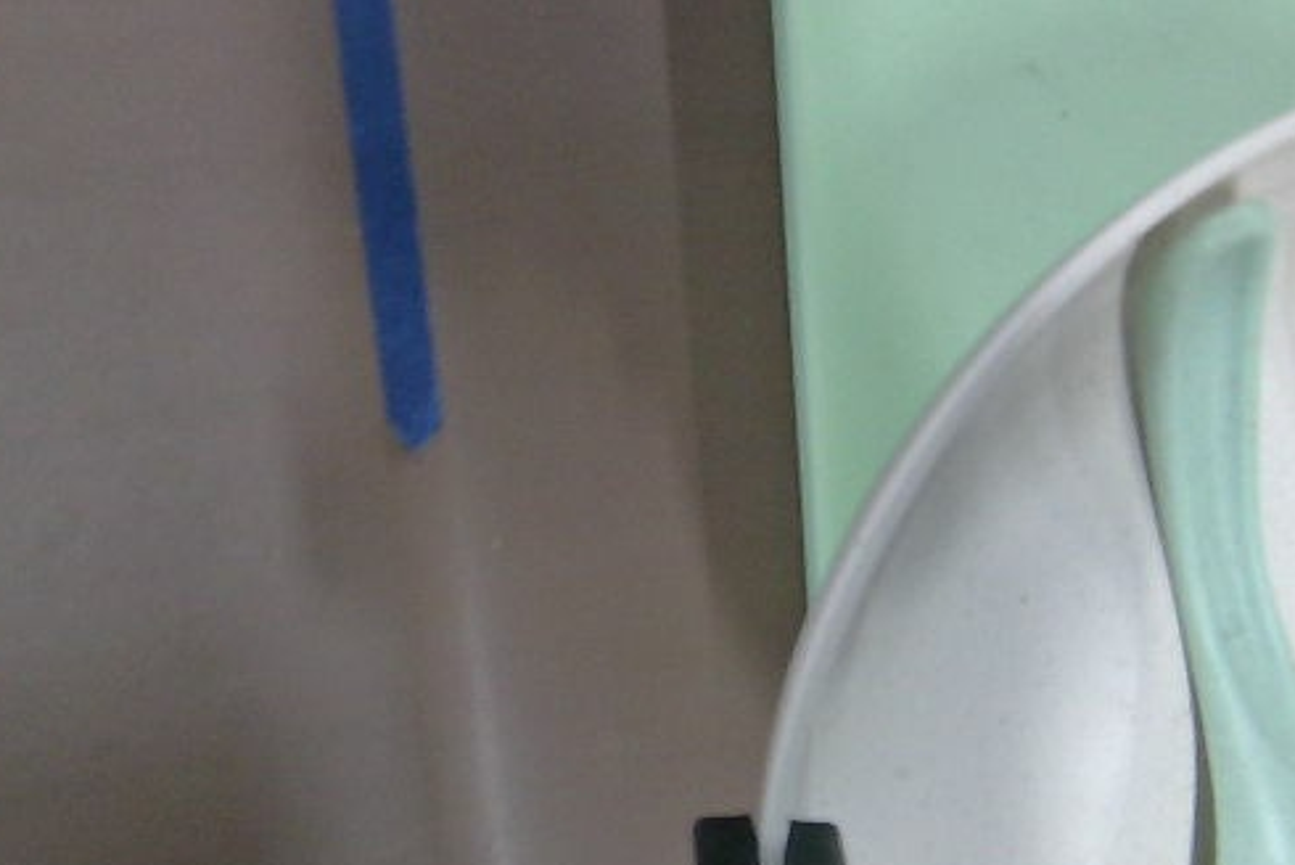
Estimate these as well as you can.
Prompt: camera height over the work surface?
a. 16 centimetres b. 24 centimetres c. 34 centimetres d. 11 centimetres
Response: b

